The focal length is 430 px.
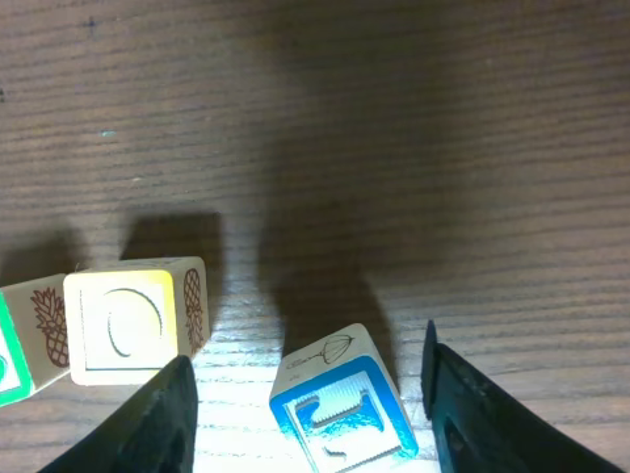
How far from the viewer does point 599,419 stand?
0.135m

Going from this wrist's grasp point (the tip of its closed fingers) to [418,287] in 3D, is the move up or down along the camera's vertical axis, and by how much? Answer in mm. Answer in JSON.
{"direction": "up", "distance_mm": 19}

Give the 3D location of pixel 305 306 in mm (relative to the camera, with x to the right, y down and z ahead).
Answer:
(-3, 22, 136)

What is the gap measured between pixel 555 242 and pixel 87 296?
0.136m

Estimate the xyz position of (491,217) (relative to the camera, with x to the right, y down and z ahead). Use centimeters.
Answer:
(5.4, -0.6, 13.3)

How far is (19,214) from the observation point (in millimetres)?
138

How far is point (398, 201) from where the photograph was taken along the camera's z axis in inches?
5.25

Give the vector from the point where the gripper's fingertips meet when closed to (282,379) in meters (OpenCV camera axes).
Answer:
(-0.006, 0.005, 0.022)

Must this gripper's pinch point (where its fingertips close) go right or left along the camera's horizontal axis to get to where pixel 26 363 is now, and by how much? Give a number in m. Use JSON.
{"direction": "left", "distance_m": 0.073}

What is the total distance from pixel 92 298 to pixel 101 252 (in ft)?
0.112

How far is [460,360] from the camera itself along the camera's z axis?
85 millimetres

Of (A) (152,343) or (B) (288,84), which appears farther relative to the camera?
(B) (288,84)

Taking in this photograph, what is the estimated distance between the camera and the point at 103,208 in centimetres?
13.7

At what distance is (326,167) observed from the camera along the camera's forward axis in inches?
5.25

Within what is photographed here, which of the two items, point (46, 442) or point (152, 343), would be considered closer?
point (152, 343)

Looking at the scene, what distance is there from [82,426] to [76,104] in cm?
10.8

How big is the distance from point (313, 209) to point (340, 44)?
52mm

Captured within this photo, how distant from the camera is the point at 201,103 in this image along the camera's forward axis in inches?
5.26

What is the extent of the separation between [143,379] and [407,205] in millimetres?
90

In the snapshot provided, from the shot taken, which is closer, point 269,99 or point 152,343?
point 152,343

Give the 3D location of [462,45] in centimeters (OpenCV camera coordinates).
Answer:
(4.5, -5.8, 13.0)

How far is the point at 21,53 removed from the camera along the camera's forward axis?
0.135 metres

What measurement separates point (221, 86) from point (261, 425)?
11.0 cm

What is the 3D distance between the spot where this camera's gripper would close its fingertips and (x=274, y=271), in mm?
48

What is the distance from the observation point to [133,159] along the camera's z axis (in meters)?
0.136
